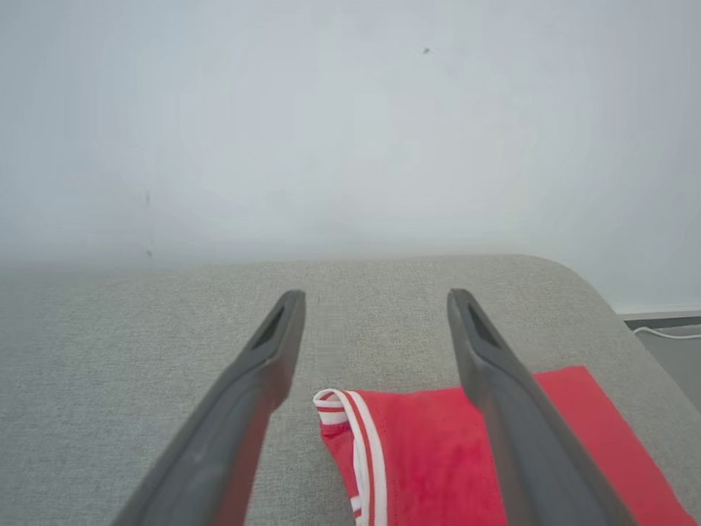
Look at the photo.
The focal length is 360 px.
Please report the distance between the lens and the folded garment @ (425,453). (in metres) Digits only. 0.203
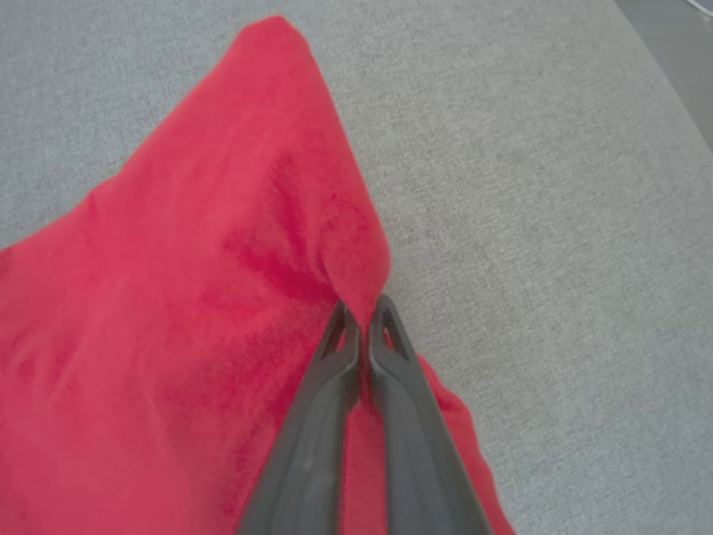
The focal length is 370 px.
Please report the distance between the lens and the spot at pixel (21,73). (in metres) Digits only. 0.195
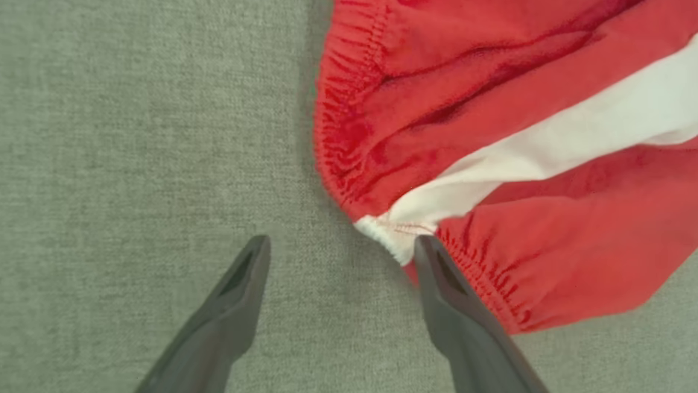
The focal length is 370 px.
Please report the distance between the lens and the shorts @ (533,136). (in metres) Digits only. 0.113
